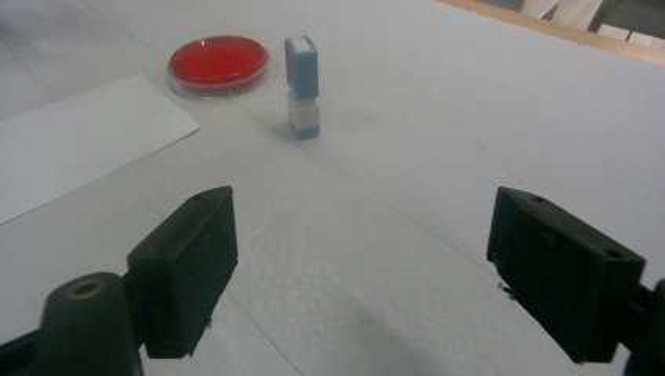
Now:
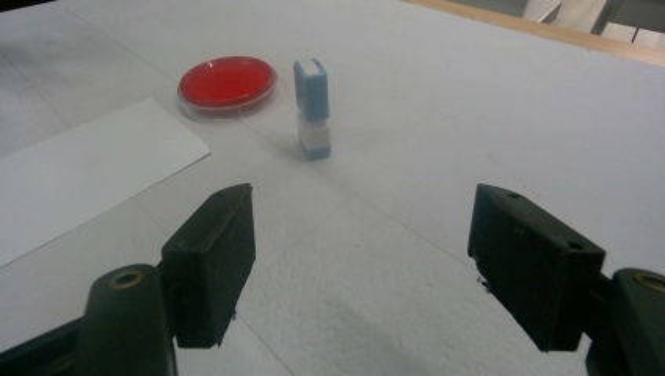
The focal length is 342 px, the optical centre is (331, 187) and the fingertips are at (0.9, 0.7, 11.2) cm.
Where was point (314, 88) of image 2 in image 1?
[305, 65]
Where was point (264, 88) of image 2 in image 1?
[255, 68]
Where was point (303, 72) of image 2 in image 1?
[294, 49]
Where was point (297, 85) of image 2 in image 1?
[287, 62]
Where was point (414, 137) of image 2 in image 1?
[405, 120]
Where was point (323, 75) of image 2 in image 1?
[314, 53]
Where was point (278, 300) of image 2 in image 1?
[261, 272]
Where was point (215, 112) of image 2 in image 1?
[205, 89]
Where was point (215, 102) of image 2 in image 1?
[206, 79]
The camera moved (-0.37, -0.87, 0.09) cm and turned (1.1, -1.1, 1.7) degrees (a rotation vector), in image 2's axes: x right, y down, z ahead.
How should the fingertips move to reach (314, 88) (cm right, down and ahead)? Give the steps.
Match in image 1: (305, 65)
Lens distortion: small
Without the rotation = (305, 65) rotated by (-1.1, 1.1, -1.7) degrees = (308, 73)
Parallax in y = 73 - 88 = -15 px
Pixels from centre = 73 - 187 = -114 px
Depth = (focal length * move down - pixels from centre * move ahead) / parallax = (342 * (-0.87) - (-114) * 0.09) / (-15) = (-297.54 - (-10.26)) / (-15) = -287.28 / (-15) = 19.2 cm
Right of the camera = (x - centre x) * depth / focal length = (314 - 331) * 19.2 / 342 = -1.0 cm
Down from the camera = (y - centre y) * depth / focal length = (88 - 187) * 19.2 / 342 = -5.6 cm
From the fingertips = (right, down, depth) - fingertips = (-1.0, -5.6, 19.2) - (0.9, 0.7, 11.2) = (-1.9, -6.3, 8.0) cm
Between the fingers? no
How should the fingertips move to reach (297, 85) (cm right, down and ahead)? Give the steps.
Match in image 1: (287, 62)
Lens distortion: small
Without the rotation = (287, 62) rotated by (-1.1, 1.1, -1.7) degrees = (290, 71)
Parallax in y = 71 - 85 = -14 px
Pixels from centre = 71 - 187 = -116 px
Depth = (focal length * move down - pixels from centre * move ahead) / parallax = (342 * (-0.87) - (-116) * 0.09) / (-14) = (-297.54 - (-10.44)) / (-14) = -287.1 / (-14) = 20.5 cm
Right of the camera = (x - centre x) * depth / focal length = (297 - 331) * 20.5 / 342 = -2.0 cm
Down from the camera = (y - centre y) * depth / focal length = (85 - 187) * 20.5 / 342 = -6.1 cm
From the fingertips = (right, down, depth) - fingertips = (-2.0, -6.1, 20.5) - (0.9, 0.7, 11.2) = (-2.9, -6.8, 9.3) cm
Between the fingers? no
